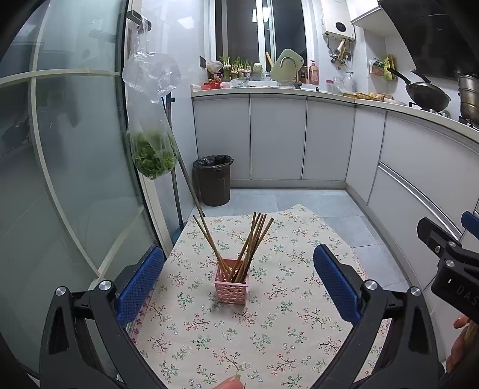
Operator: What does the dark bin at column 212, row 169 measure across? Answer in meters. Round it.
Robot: ~0.22 meters
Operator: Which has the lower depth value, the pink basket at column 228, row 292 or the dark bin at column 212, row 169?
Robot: the pink basket
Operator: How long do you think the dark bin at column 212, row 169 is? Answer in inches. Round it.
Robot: ~15 inches
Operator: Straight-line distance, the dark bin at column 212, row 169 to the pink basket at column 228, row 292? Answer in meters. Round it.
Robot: ~0.87 meters
